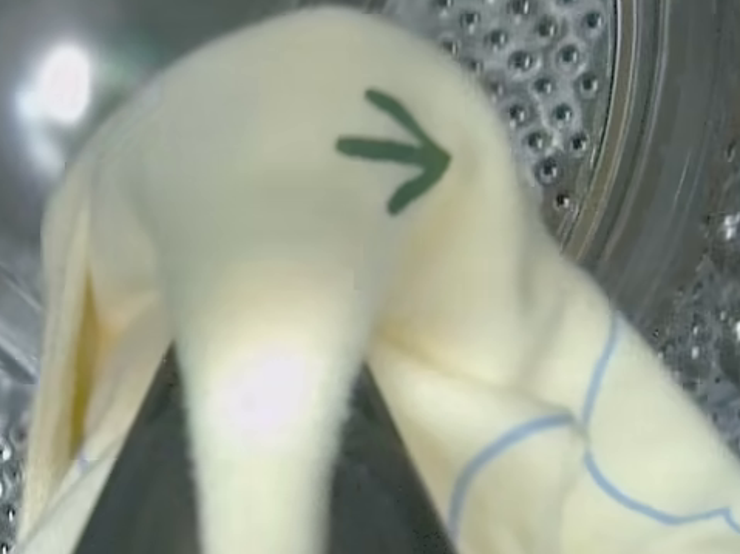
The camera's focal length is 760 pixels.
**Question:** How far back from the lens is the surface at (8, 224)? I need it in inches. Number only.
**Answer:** 9.7

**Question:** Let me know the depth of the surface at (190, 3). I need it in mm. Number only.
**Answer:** 232

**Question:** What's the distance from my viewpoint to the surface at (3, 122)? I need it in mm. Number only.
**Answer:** 228

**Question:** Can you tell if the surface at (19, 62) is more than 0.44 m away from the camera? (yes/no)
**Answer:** no

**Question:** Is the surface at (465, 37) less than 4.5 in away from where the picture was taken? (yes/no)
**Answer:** no

